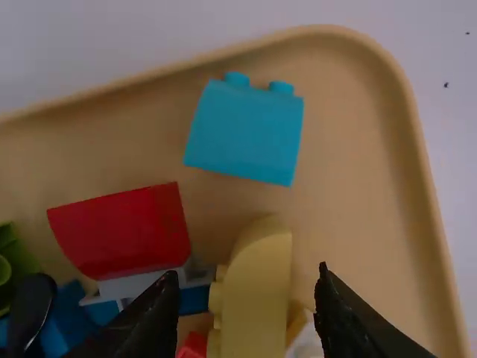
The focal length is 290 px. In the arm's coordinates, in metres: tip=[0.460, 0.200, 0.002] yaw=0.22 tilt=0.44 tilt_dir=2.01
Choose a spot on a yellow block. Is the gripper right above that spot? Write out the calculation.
Yellow block: at (257, 306)
Spot straight below the gripper: (246, 287)
Gap right in the picture ≈ 0.003 m
Gap up in the picture ≈ -0.004 m
Picture right, in the arm's axes = (cos(yaw), sin(yaw)) = (cos(0.22), sin(0.22)) = (0.976, 0.218)
Picture up, in the arm's axes = (-sin(yaw), cos(yaw)) = (-0.218, 0.976)
Move = gap right × picture right + gap up × picture up = 0.003 × (0.976, 0.218) + (-0.004) × (-0.218, 0.976) = (0.004, -0.003) m
New position = tip + move = (0.460, 0.200) + (0.004, -0.003) = (0.464, 0.197) m
Distance to move = √(0.004² + (-0.003)²) = 0.005 m
Lined up (within 0.02 m)? 0.005 < 0.02, so yes
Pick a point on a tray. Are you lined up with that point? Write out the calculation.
Tray: at (387, 67)
Spot straight below the gripper: (246, 287)
Gap right in the picture ≈ 0.050 m
Gap up in the picture ≈ 0.075 m
Picture right, in the arm's axes = (cos(yaw), sin(yaw)) = (cos(0.22), sin(0.22)) = (0.976, 0.218)
Picture up, in the arm's axes = (-sin(yaw), cos(yaw)) = (-0.218, 0.976)
Move = gap right × picture right + gap up × picture up = 0.050 × (0.976, 0.218) + 0.075 × (-0.218, 0.976) = (0.032, 0.084) m
New position = tip + move = (0.460, 0.200) + (0.032, 0.084) = (0.492, 0.284) m
Distance to move = √(0.032² + 0.084²) = 0.090 m
Lined up (within 0.02 m)? 0.090 ≥ 0.02, so no
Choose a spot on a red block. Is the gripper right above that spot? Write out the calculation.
Red block: at (123, 227)
Spot straight below the gripper: (246, 287)
Gap right in the picture ≈ -0.039 m
Gap up in the picture ≈ 0.020 m
Picture right, in the arm's axes = (cos(yaw), sin(yaw)) = (cos(0.22), sin(0.22)) = (0.976, 0.218)
Picture up, in the arm's axes = (-sin(yaw), cos(yaw)) = (-0.218, 0.976)
Move = gap right × picture right + gap up × picture up = -0.039 × (0.976, 0.218) + 0.020 × (-0.218, 0.976) = (-0.042, 0.011) m
New position = tip + move = (0.460, 0.200) + (-0.042, 0.011) = (0.418, 0.211) m
Distance to move = √((-0.042)² + 0.011²) = 0.043 m
Lined up (within 0.02 m)? 0.043 ≥ 0.02, so no
